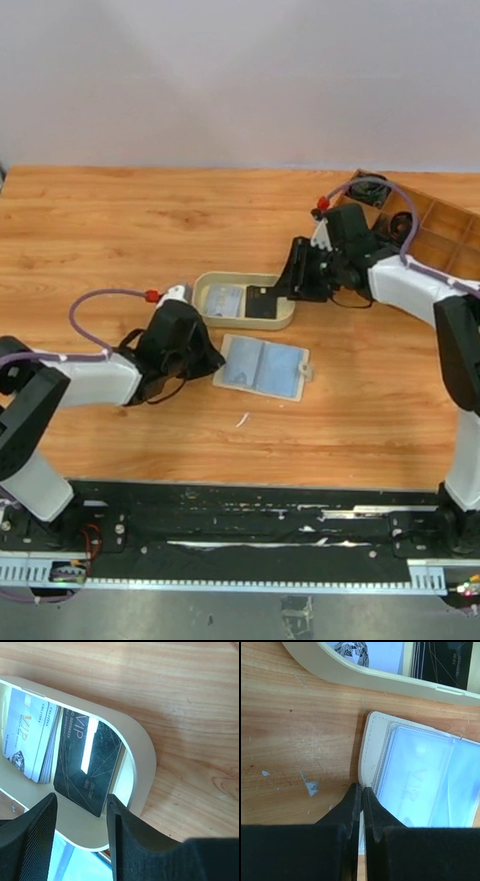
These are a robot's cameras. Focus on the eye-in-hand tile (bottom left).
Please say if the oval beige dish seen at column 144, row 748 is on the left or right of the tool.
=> Right, no doubt.
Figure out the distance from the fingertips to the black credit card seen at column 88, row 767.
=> 5.0 cm.
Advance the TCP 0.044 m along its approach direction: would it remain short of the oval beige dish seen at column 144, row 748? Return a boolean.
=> false
